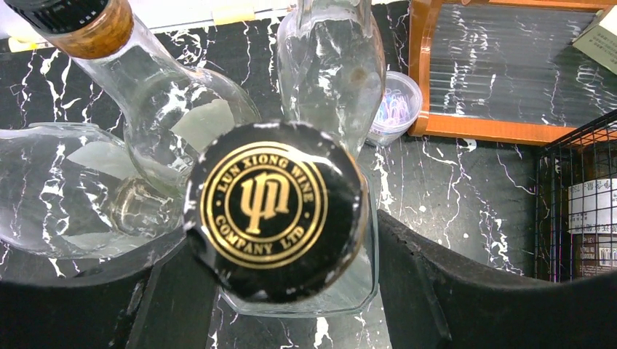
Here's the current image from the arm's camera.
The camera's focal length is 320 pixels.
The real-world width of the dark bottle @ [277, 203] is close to 5.6cm.
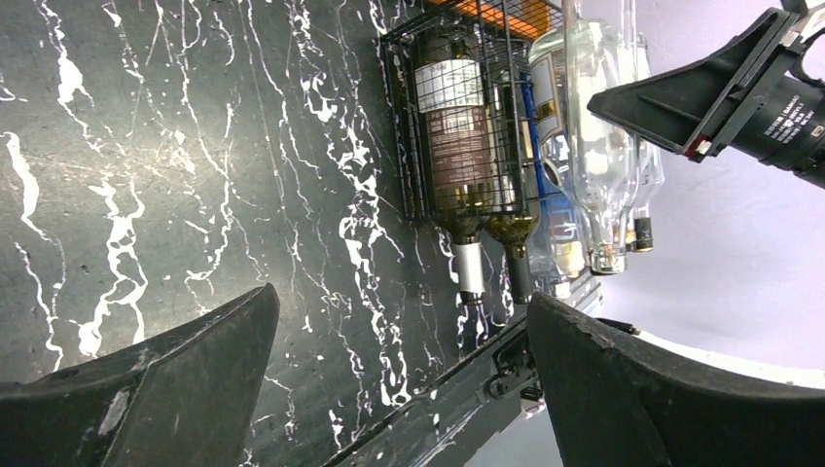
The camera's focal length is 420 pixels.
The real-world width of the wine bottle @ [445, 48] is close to 6.6cm.
